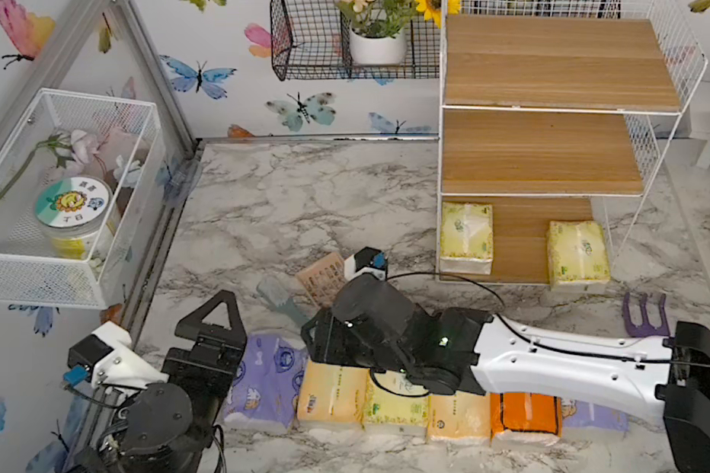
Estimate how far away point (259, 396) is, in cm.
85.1
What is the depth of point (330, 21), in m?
0.906
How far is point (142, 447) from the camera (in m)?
0.422
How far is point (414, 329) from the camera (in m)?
0.605
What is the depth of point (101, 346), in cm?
54.6
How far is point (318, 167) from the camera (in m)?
1.197
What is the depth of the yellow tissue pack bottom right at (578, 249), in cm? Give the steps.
Opposite edges: (578, 219), (578, 279)
Physical size ≈ 11.0 cm
Apparent size = 279 − 219 = 60 px
Focal length ≈ 570 px
Depth = focal length × physical size ÷ apparent size = 570 × 11.0 ÷ 60 = 104.5 cm
